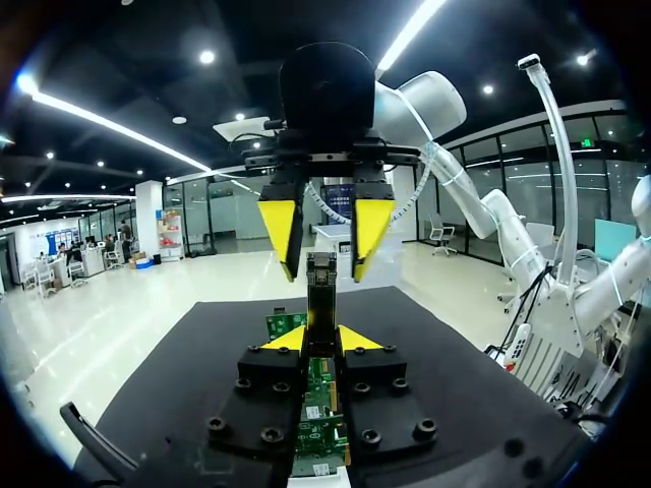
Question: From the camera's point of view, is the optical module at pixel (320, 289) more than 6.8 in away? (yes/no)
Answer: no

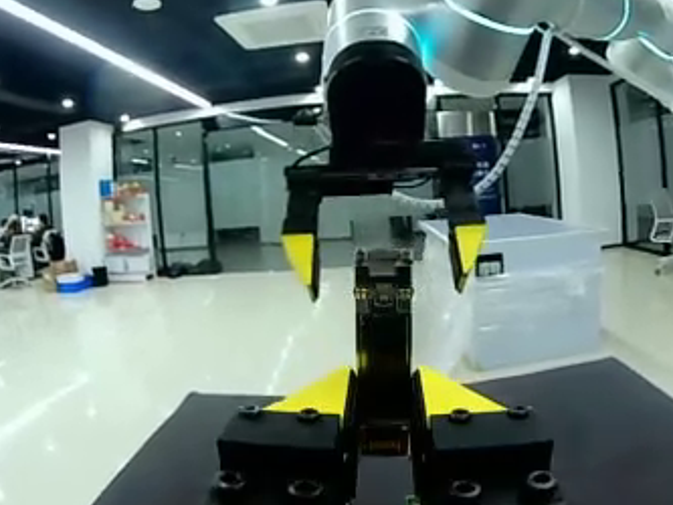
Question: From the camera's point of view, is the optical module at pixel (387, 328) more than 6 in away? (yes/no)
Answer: no

